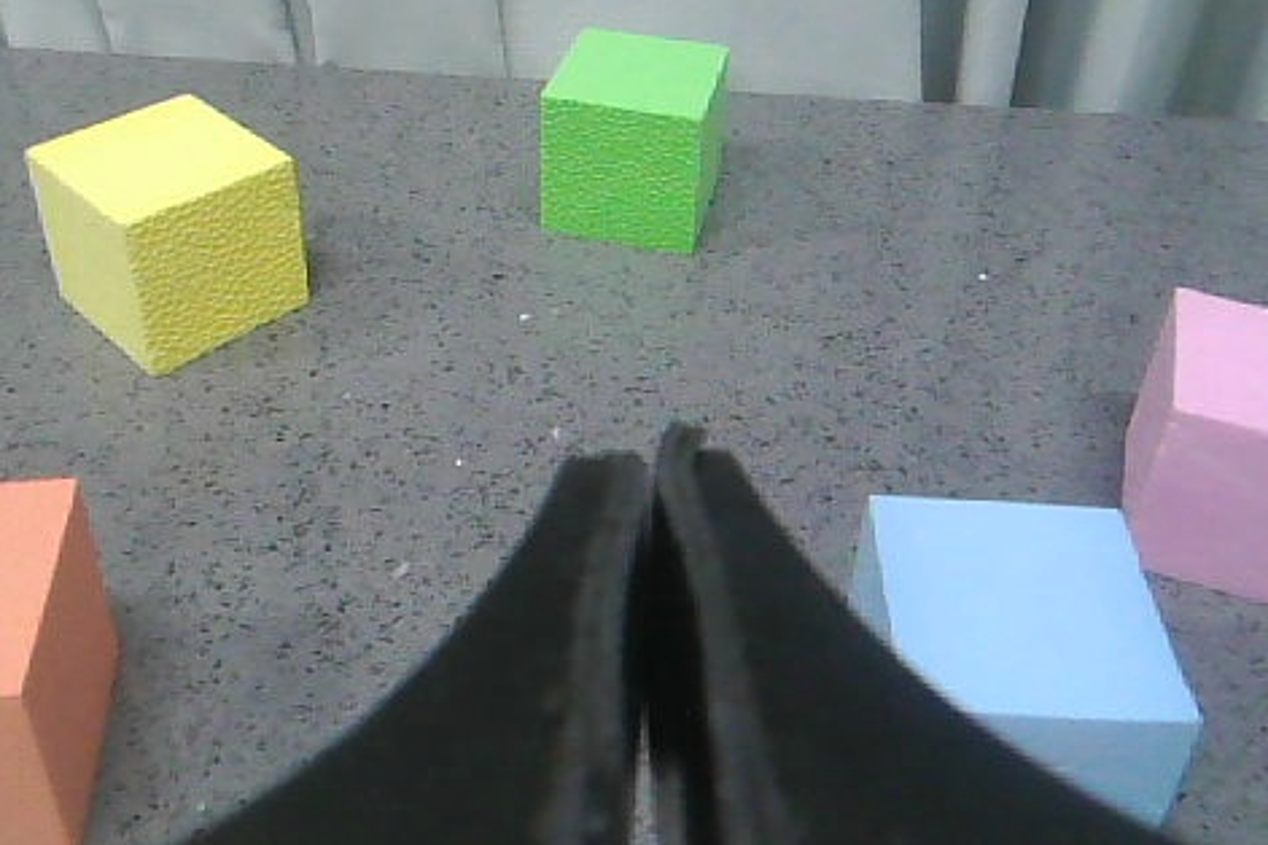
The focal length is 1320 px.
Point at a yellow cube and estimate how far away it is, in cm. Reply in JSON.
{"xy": [168, 205], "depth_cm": 41.0}
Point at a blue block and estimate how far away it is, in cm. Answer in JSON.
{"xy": [1016, 604], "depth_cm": 29.6}
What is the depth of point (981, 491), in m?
0.407
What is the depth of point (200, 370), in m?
0.437
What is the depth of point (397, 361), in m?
0.445
